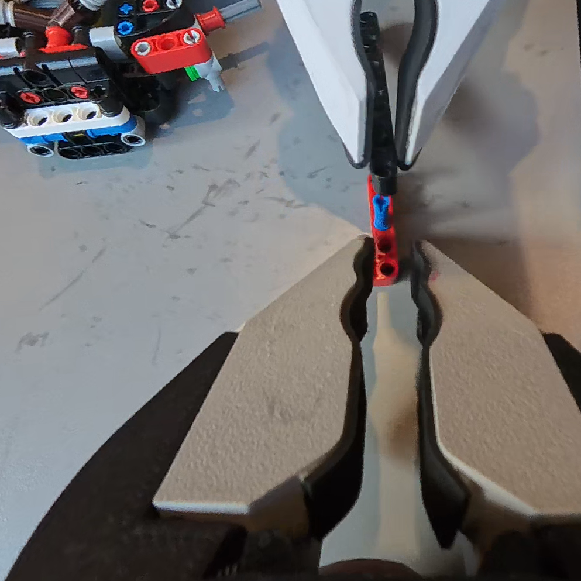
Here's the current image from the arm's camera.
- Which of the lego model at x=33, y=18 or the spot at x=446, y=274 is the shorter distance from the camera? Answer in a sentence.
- The spot at x=446, y=274 is nearer the lens.
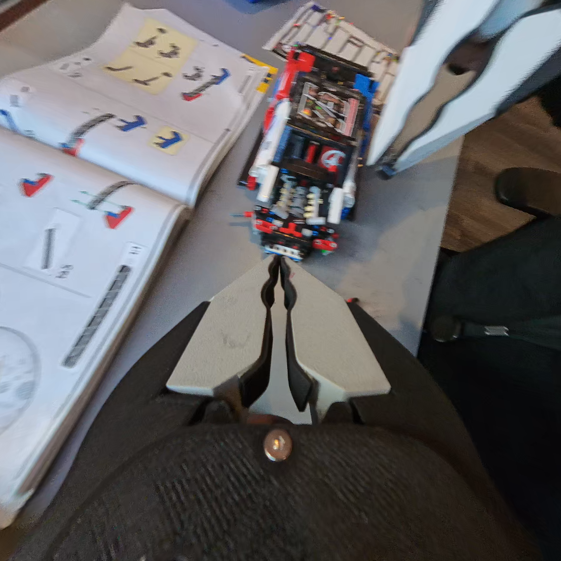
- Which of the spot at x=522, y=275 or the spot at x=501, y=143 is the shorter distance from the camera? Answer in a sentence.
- The spot at x=522, y=275 is nearer the lens.
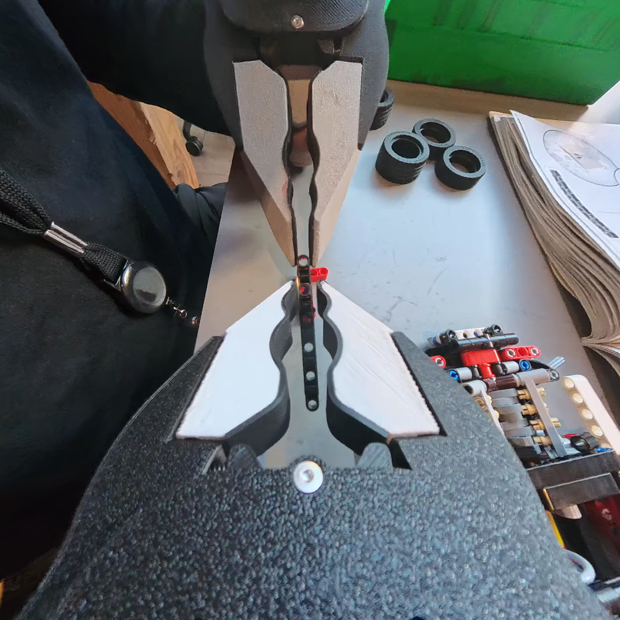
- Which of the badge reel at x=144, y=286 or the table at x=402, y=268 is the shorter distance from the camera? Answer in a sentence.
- The badge reel is nearer the lens.
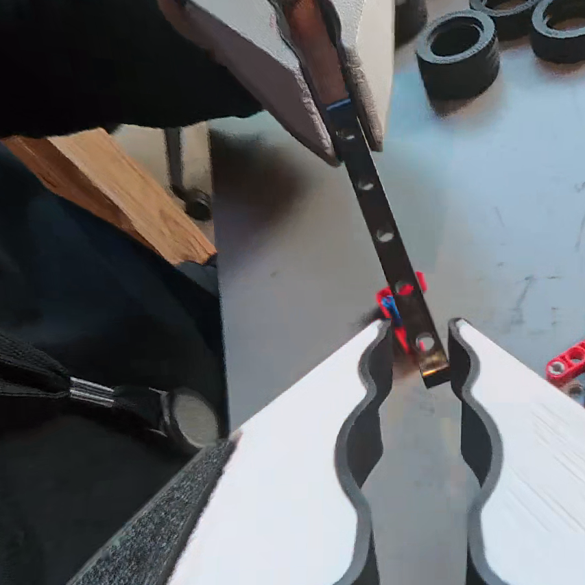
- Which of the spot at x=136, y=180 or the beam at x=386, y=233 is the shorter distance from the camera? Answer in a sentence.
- The beam at x=386, y=233 is nearer the lens.
